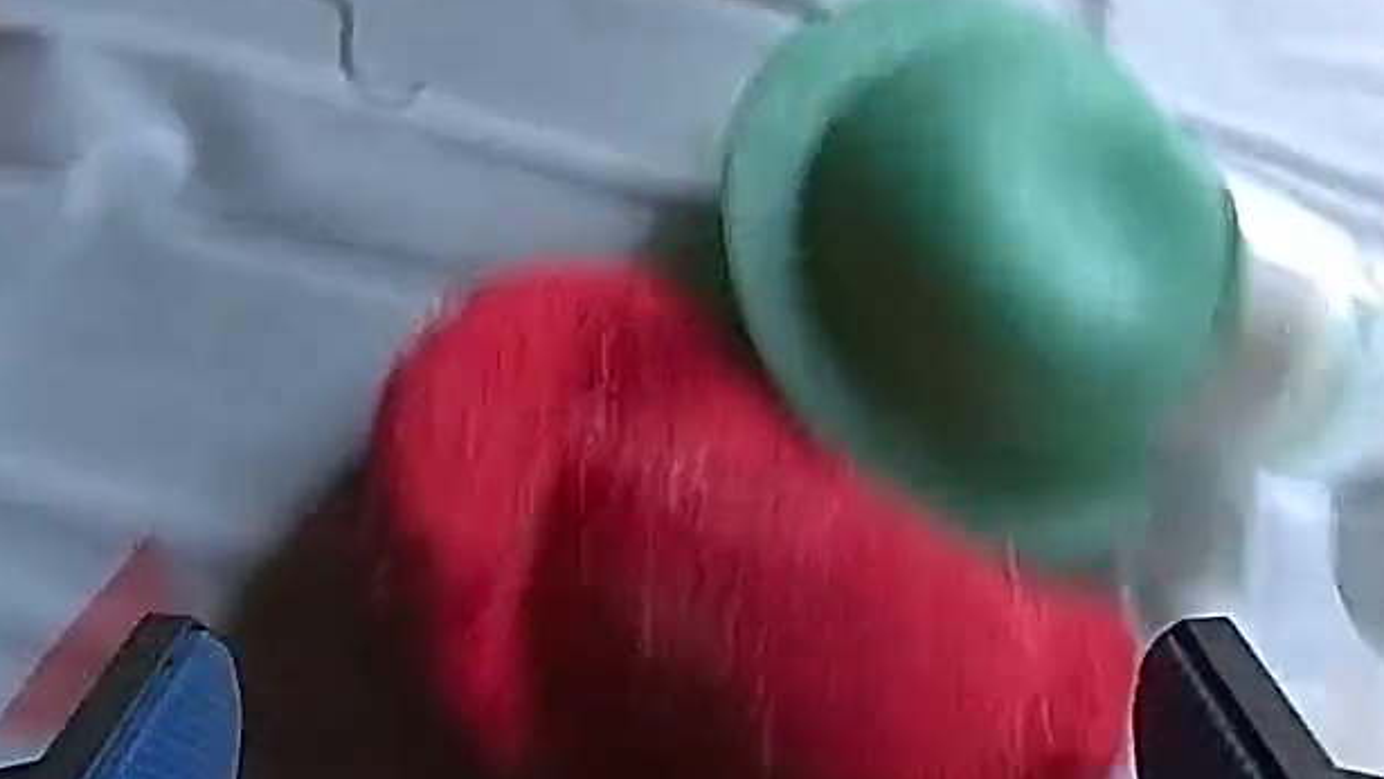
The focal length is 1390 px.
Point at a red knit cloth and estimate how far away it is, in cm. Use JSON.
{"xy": [795, 714], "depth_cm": 11.2}
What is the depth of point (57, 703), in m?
0.127
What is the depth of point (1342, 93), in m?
0.224
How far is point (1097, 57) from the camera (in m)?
0.169
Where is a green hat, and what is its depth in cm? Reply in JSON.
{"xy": [982, 255], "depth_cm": 14.8}
